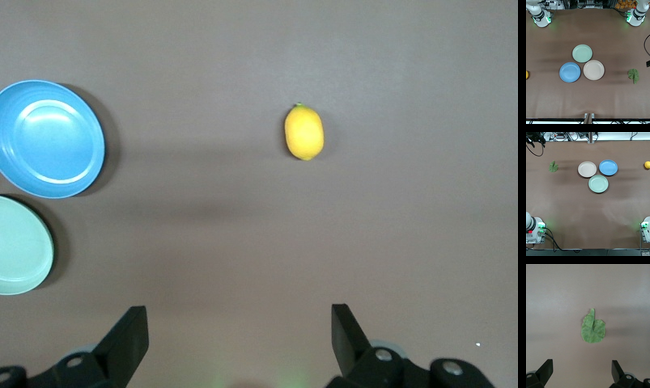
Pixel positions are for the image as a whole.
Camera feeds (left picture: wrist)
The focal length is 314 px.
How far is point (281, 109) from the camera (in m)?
0.53
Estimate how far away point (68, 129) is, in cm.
53.6
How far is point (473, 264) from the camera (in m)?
0.60
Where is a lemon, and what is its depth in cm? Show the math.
Pixel: (304, 133)
Edge pixels: (303, 105), (303, 160)
Apparent size = 160 - 105 = 55 px
True size ≈ 8.7 cm
Distance = focal length × true size / apparent size = 314 × 8.7 / 55 = 49.7 cm
